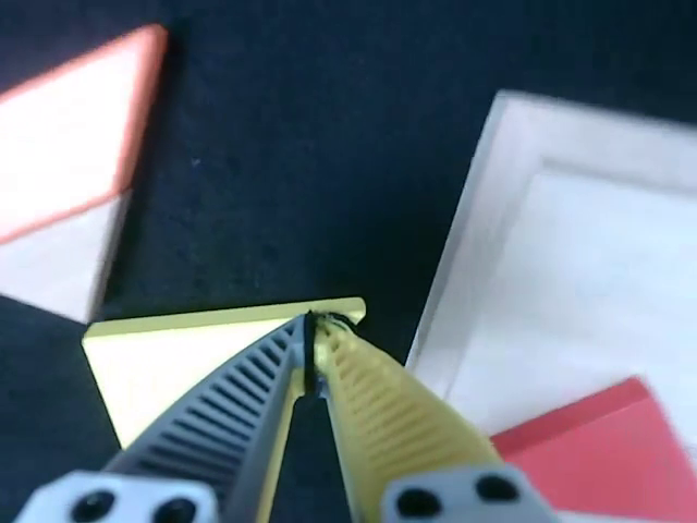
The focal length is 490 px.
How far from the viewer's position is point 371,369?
10.4cm

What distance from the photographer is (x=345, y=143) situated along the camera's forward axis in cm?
10.1

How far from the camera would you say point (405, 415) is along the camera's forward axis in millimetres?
93

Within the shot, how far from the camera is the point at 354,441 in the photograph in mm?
88

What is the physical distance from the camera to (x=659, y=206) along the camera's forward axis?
0.100 m

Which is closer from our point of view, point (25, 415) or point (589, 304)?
point (589, 304)

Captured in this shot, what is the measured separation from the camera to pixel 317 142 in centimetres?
10.2

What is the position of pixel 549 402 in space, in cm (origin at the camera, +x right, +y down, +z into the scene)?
(5.5, 3.8, 13.0)

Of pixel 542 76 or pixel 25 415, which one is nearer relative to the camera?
pixel 542 76

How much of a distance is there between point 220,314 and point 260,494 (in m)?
0.048

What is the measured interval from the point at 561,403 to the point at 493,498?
0.216ft

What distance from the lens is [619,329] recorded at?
11.6 cm

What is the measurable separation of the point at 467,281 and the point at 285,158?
0.049m

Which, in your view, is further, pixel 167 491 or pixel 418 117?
pixel 418 117

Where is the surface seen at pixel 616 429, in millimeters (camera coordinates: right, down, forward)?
(72, 45, 128)

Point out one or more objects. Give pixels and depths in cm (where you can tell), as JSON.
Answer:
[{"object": "yellow triangle", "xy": [186, 360]}, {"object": "square wooden tray", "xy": [480, 217], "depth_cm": 10.5}]

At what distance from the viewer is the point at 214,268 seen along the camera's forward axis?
11.8 centimetres

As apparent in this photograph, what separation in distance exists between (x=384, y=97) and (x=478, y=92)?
18 mm
